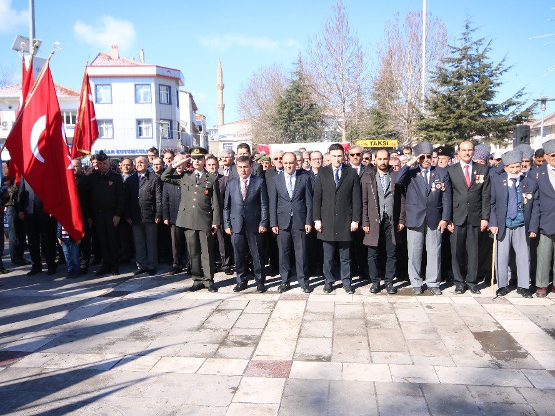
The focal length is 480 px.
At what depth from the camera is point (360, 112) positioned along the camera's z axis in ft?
106

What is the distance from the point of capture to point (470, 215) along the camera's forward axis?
7035 mm

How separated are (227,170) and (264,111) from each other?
130ft

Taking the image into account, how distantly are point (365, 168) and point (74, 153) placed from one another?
209 inches

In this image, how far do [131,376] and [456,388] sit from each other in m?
2.82

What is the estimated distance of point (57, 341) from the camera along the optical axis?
530cm

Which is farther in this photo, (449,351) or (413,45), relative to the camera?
(413,45)

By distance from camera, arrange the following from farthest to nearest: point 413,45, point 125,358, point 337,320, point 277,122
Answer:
1. point 277,122
2. point 413,45
3. point 337,320
4. point 125,358

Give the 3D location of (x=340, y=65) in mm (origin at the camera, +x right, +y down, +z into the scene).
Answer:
(4080, -9146, 30901)

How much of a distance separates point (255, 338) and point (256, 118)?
45.4 meters

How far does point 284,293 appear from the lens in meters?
7.22

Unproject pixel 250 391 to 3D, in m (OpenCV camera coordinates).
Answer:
(-0.23, 1.52, 3.99)

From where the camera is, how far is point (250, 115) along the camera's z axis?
166 feet

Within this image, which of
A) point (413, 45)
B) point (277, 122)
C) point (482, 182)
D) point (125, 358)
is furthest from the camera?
point (277, 122)

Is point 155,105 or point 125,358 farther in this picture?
point 155,105

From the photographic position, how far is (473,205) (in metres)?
7.01

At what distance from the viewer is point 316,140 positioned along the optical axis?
44.1 m

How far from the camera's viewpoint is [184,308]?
649 cm

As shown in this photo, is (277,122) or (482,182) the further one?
(277,122)

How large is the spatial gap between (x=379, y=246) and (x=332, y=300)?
156 centimetres

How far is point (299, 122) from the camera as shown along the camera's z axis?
42880 mm

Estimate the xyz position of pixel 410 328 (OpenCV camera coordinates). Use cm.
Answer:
(153, 138, 552)

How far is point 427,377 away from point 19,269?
829 cm
